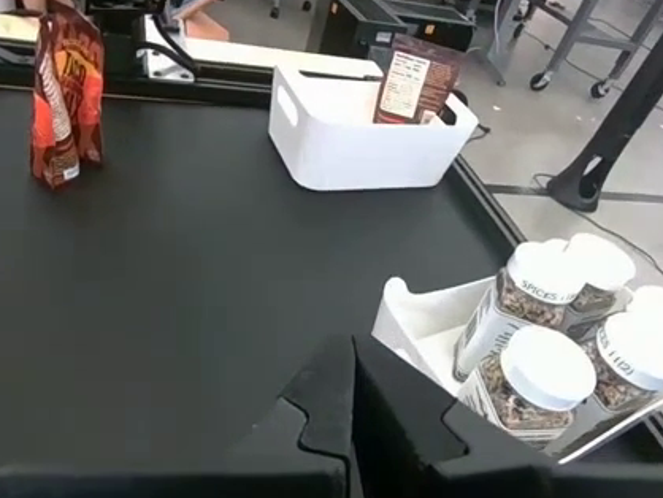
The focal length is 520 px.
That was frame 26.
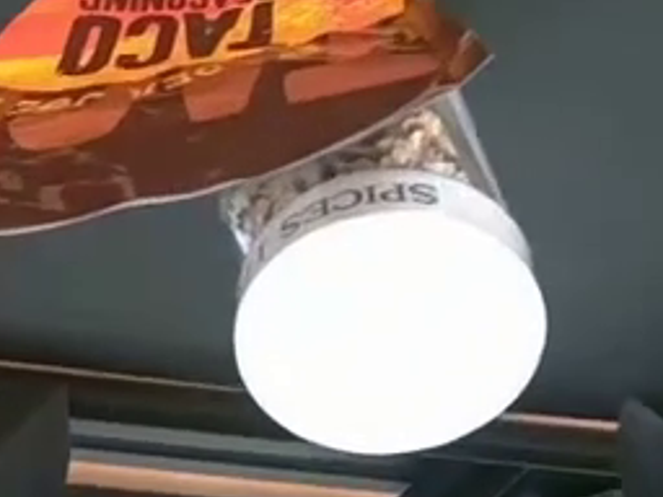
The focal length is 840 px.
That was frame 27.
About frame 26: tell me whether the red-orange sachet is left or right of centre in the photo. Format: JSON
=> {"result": "left"}
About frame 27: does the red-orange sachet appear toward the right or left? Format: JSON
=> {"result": "left"}
